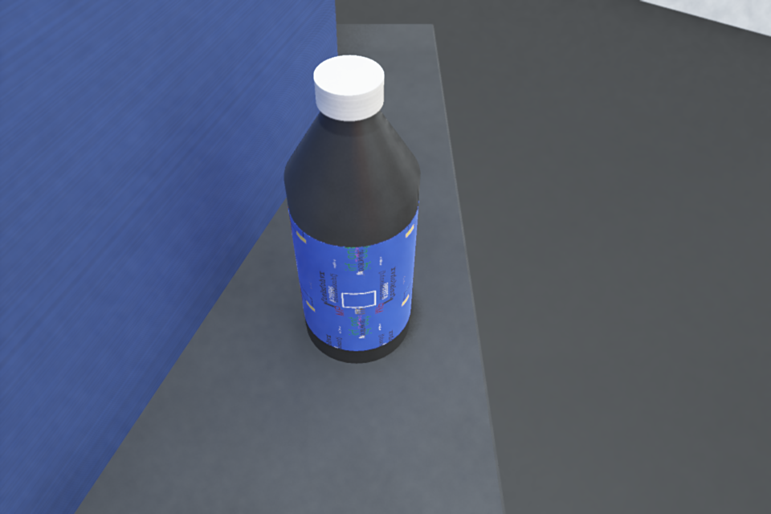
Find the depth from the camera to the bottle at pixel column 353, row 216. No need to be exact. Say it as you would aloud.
eleven inches

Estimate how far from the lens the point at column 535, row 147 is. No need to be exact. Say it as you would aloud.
seventy inches

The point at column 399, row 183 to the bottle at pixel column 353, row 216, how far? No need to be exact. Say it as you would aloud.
one inch

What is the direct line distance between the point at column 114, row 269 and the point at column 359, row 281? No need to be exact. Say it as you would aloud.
five inches

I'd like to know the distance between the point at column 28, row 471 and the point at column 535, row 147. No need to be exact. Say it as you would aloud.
sixty-six inches

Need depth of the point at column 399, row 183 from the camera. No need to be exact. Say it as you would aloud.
eleven inches

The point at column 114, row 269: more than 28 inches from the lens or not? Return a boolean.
false

